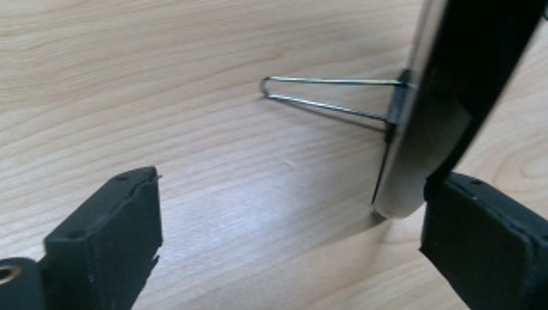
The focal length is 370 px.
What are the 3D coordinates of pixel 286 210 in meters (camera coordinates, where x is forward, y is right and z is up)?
(0.164, 0.005, -0.025)

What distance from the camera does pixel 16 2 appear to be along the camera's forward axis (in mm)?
223

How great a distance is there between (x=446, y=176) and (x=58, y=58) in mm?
202

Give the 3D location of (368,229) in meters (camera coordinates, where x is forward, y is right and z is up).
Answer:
(0.165, 0.042, -0.033)

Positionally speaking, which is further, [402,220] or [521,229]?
[402,220]

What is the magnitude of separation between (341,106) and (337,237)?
0.267 feet

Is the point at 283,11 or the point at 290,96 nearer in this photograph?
the point at 290,96

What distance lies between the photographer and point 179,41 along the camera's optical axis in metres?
0.22

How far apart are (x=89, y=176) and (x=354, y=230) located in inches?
4.70

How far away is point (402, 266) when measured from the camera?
0.513 feet

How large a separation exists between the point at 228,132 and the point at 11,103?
0.354ft

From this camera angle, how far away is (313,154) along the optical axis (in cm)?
18.6

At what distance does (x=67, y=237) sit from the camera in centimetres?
6.4

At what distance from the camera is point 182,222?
15.3cm

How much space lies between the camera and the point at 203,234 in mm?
151

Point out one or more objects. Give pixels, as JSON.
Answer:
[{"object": "thin wire stand", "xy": [325, 96]}]

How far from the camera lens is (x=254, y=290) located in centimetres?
14.1

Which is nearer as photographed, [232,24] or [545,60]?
[232,24]
